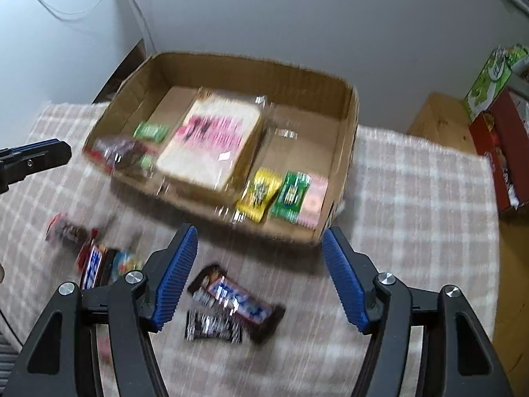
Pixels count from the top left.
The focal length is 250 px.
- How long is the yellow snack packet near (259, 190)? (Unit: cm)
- Roughly 5.1cm.
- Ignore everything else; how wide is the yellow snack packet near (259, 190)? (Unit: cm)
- Around 2.7cm, I'd say.
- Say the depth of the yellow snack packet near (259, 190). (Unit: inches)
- Roughly 8.9in.
